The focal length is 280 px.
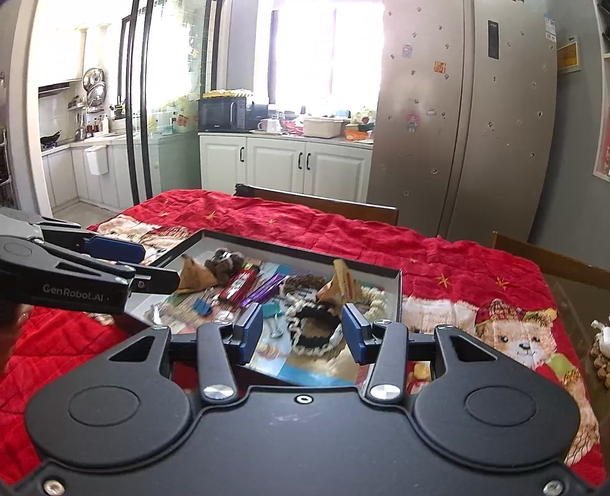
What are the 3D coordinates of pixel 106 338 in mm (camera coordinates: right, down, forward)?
(-236, 119, 267)

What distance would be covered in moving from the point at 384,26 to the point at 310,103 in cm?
114.2

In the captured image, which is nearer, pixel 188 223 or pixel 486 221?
pixel 188 223

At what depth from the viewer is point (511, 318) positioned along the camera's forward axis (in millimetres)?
323

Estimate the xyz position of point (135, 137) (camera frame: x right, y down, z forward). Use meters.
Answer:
(-1.163, -0.708, 1.638)

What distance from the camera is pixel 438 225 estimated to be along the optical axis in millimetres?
1312

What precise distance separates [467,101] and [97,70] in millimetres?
4077

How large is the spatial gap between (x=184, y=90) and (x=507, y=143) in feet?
7.40

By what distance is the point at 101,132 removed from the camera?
276.4cm

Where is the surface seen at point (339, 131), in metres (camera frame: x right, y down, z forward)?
(0.257, -0.754, 1.871)

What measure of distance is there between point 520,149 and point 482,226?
437 mm

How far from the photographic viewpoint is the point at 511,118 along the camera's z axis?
96.7 centimetres

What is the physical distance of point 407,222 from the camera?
1369mm

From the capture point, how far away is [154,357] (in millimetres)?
65

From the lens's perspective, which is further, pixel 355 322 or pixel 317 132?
pixel 317 132

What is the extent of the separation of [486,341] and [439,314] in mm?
78

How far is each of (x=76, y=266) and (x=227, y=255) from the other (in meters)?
0.28

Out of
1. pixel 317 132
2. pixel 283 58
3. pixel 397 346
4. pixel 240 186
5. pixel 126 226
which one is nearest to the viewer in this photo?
pixel 397 346

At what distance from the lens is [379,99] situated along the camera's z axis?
118.4 centimetres

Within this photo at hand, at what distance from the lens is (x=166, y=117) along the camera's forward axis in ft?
6.00

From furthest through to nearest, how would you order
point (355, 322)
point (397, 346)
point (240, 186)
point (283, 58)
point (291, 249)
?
point (283, 58), point (240, 186), point (291, 249), point (355, 322), point (397, 346)

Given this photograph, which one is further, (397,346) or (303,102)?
(303,102)

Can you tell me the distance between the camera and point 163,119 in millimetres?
1810
